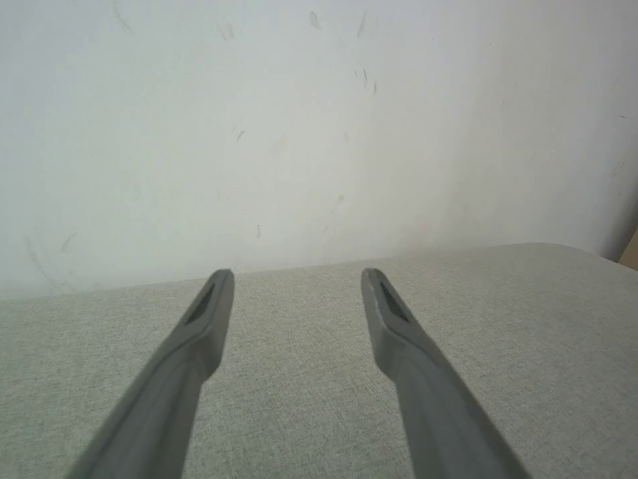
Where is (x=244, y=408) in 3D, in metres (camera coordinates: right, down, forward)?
(-0.039, 0.088, 0.173)

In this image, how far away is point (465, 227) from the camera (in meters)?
0.62

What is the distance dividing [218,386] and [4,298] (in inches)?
13.59

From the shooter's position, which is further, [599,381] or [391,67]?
[391,67]

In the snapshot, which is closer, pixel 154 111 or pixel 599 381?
pixel 599 381

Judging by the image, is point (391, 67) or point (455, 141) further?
point (455, 141)

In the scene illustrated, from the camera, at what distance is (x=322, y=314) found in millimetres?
262

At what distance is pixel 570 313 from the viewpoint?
0.997 ft

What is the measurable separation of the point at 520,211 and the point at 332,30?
20.64 inches

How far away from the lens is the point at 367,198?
1.626 feet

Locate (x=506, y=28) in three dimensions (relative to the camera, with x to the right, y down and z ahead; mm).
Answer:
(270, -305, 467)

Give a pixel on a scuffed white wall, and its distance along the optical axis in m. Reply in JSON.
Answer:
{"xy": [284, 132], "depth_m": 0.401}

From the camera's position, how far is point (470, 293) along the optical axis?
0.32 metres

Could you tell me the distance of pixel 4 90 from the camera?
0.908 ft

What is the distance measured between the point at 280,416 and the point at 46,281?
0.35m

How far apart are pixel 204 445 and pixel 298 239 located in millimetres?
339

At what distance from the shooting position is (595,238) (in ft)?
2.83

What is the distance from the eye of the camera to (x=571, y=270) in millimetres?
424
